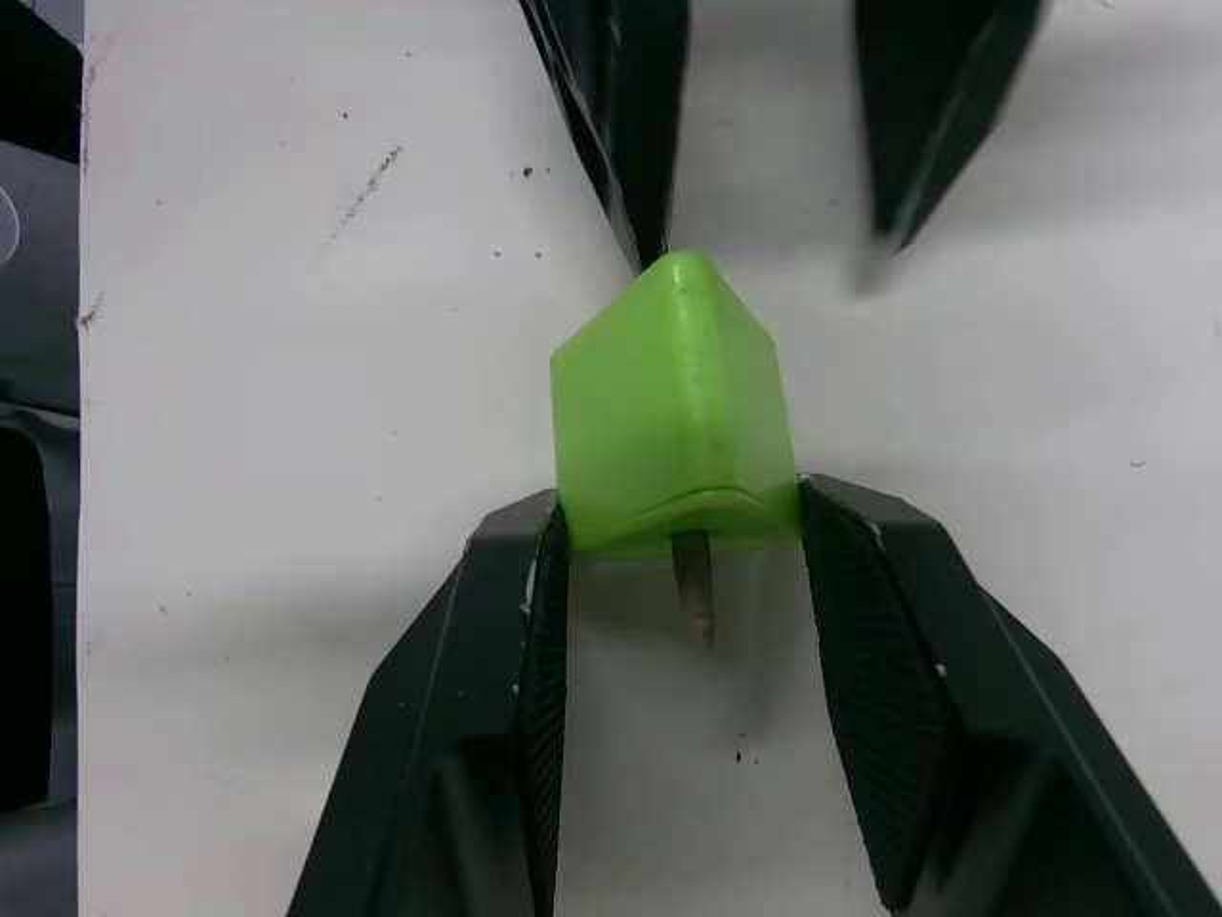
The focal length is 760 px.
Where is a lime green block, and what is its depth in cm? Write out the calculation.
Pixel: (669, 396)
Edge pixels: (658, 262), (681, 530)
Apparent size = √((681 − 658)² + (530 − 262)²) = 269 px
Actual size ≈ 3.2 cm
Depth = focal length × actual size ÷ apparent size = 760 × 3.2 ÷ 269 = 9.0 cm
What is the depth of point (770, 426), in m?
0.093
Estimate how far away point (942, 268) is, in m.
0.115
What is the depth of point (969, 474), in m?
0.107
